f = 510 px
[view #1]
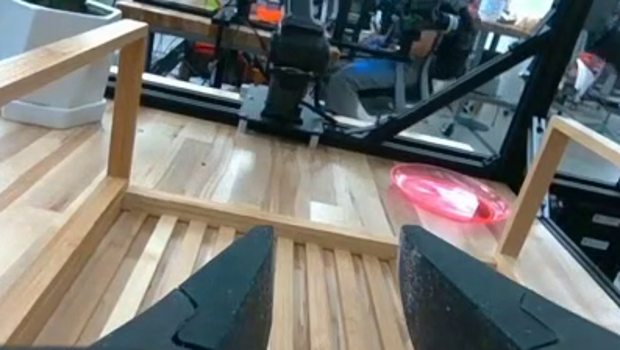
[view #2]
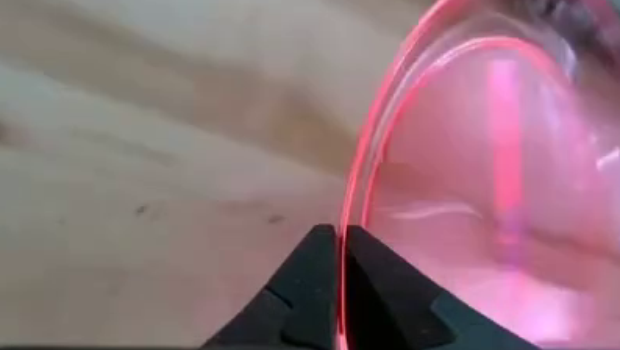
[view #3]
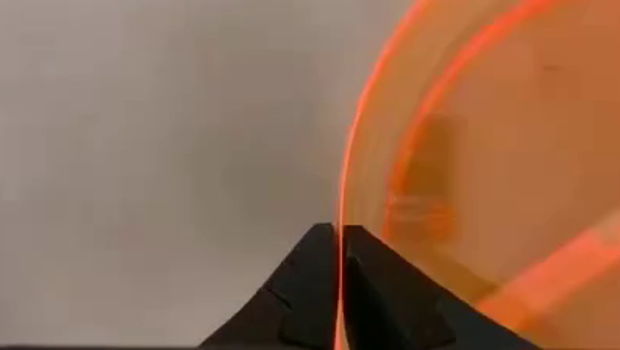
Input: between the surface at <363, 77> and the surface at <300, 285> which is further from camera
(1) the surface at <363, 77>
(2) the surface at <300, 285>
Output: 1
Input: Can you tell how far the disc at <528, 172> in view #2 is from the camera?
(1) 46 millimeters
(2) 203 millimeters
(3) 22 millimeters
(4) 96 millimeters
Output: 2
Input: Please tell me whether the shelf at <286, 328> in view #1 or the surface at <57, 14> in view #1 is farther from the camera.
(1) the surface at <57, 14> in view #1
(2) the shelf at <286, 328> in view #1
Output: 1
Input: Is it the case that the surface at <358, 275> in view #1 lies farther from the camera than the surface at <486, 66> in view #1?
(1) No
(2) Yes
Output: 1
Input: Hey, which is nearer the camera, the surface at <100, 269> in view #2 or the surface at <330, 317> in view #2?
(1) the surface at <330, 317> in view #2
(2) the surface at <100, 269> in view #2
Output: 1
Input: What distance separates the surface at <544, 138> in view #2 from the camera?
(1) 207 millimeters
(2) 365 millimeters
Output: 1
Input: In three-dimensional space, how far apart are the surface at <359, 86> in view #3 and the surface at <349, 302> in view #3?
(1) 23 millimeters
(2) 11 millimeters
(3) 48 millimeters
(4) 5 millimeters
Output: 3
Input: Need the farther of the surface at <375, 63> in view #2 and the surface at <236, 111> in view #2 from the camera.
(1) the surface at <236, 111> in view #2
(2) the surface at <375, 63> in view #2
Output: 2
